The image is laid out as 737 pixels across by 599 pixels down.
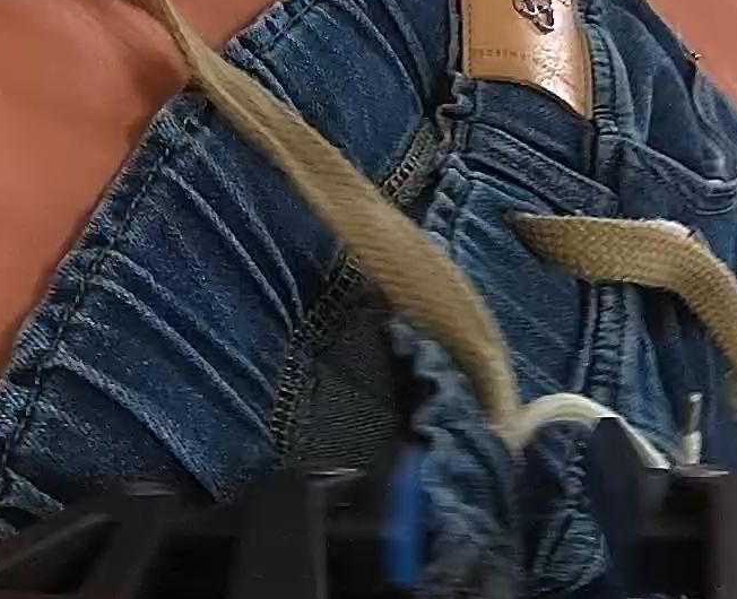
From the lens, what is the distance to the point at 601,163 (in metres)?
0.242

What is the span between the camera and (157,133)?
0.161 m

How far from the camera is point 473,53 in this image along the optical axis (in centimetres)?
23.9

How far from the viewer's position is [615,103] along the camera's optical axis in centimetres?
26.2

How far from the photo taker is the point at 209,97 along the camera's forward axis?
0.168 metres

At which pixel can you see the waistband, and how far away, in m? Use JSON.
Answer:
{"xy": [201, 295], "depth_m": 0.156}

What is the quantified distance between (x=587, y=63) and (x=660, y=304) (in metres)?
0.087

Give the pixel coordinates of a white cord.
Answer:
(574, 411)

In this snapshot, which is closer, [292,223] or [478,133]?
[292,223]

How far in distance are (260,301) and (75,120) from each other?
0.162 ft

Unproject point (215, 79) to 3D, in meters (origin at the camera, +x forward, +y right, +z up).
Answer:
(0.168, -0.032, 0.044)

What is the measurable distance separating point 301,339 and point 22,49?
78 millimetres

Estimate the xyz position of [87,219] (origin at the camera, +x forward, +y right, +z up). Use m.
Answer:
(0.146, -0.051, 0.013)

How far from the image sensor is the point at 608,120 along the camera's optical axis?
25.4 cm

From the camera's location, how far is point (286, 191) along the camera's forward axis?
0.174 m

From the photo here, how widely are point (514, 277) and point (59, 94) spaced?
0.116 m

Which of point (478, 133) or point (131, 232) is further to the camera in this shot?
point (478, 133)

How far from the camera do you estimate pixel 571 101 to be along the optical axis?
247mm
